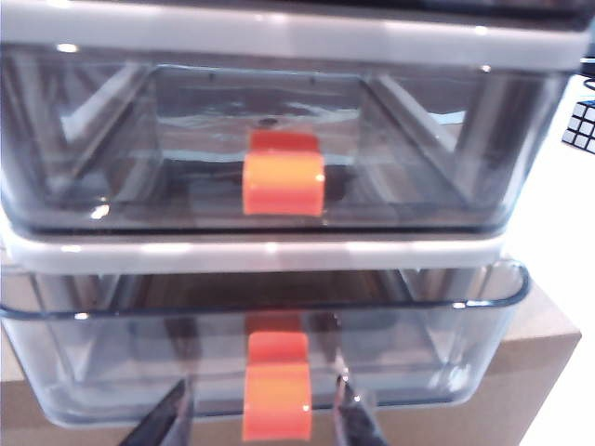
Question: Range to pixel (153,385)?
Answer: 120 millimeters

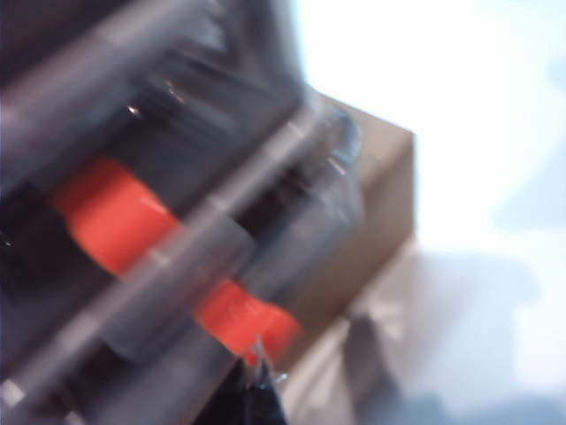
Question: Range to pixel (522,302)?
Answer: 207 millimeters

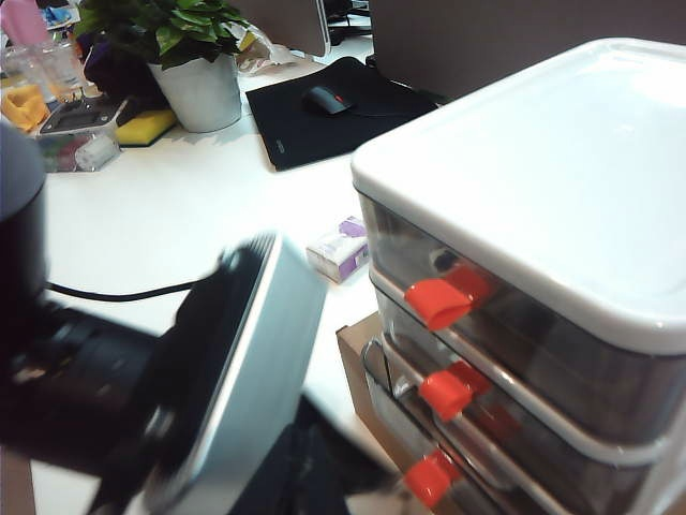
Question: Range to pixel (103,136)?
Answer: 908 millimeters

